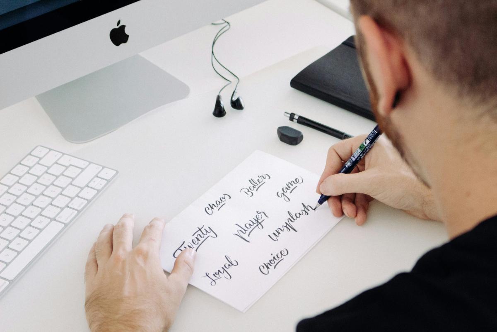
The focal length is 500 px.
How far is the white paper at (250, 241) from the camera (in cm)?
72.5
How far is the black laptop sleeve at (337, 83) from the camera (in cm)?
95.2
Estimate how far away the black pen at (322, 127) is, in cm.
88.4
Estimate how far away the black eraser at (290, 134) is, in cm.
85.5
